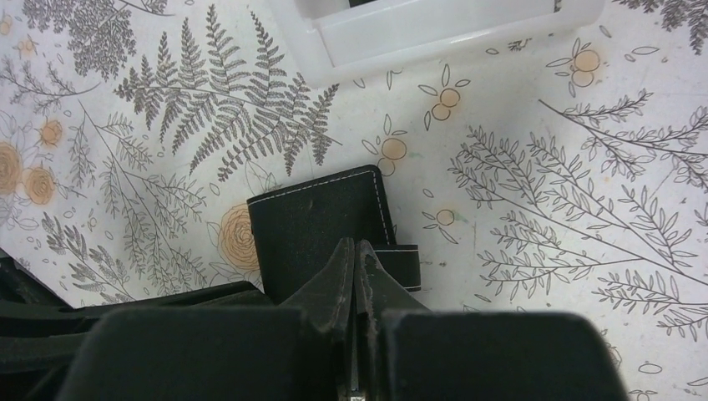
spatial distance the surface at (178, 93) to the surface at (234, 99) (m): 0.041
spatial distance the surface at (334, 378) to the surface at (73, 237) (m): 0.274
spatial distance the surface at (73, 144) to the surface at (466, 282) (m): 0.272
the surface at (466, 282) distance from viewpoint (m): 0.175
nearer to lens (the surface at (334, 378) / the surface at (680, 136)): surface at (334, 378)
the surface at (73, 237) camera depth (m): 0.249
